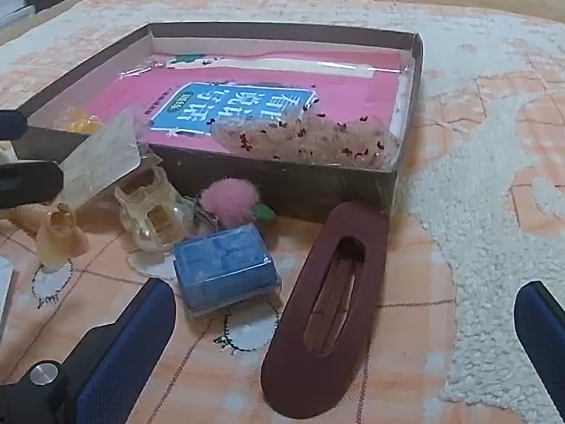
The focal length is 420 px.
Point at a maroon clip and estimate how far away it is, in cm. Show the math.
Pixel: (329, 308)
Edge pixels: (289, 295), (372, 329)
Span in the image = √((372 − 289)² + (329 − 295)²) = 90 px
True span ≈ 3.5 cm
Distance = focal length × true span / span in the image = 420 × 3.5 / 90 = 16.3 cm
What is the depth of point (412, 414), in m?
0.134
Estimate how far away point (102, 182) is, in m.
0.206
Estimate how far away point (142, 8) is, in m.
0.627
